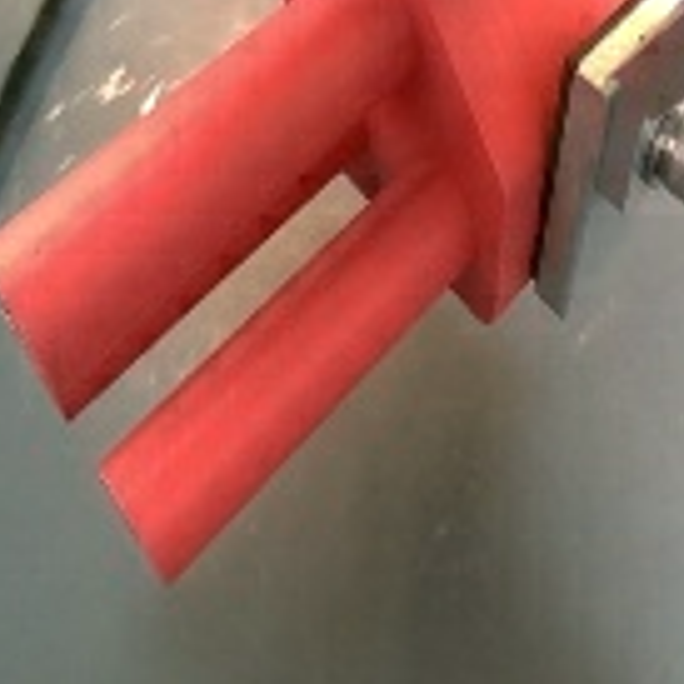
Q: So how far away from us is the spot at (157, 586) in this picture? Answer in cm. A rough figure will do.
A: I'd say 18 cm.
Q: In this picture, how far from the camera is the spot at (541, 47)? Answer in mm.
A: That's 122 mm.
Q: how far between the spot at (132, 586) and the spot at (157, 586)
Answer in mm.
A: 5 mm
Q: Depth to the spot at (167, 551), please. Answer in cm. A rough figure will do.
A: 11 cm or so.
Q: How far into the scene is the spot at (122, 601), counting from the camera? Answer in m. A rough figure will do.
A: Roughly 0.18 m from the viewpoint.
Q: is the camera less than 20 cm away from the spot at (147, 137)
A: Yep.
